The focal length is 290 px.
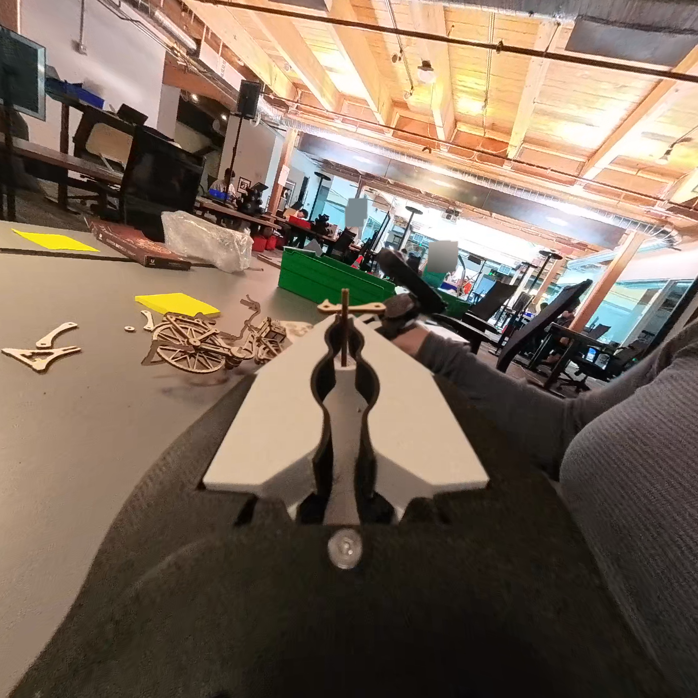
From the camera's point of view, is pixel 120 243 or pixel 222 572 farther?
pixel 120 243

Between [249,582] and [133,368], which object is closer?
[249,582]

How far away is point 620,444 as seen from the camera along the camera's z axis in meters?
0.235

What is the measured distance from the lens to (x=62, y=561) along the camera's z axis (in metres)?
0.134

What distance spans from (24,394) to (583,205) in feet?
21.720

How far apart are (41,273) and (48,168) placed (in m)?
2.206

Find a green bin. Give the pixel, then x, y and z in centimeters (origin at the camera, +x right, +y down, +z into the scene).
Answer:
(332,281), at (-4.1, -16.6, 72.3)

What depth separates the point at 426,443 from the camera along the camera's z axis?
7.3 cm

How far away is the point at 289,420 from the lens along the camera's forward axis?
7.9 cm

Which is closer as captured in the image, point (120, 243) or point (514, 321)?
point (120, 243)

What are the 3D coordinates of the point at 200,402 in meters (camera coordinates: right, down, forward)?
(-0.133, 0.048, 0.264)

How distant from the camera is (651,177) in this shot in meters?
4.748

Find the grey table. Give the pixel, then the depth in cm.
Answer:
(75, 415), 20.5 cm

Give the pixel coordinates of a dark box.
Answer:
(139,251)

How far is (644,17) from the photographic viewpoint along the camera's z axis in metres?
1.712

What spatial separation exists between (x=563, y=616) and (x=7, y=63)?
8.044ft

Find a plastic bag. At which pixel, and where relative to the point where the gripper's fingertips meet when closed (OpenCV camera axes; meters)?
[207,241], offset (-0.322, -0.229, 0.515)

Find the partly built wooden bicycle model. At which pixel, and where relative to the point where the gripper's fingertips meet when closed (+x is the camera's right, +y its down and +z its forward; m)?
(196, 344), offset (-0.145, 0.011, 0.126)

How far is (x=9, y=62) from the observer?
1.340 meters

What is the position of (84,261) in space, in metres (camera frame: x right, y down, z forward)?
(-0.417, -0.138, 0.461)

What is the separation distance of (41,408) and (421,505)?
0.872 feet

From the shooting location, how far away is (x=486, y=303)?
243.4cm
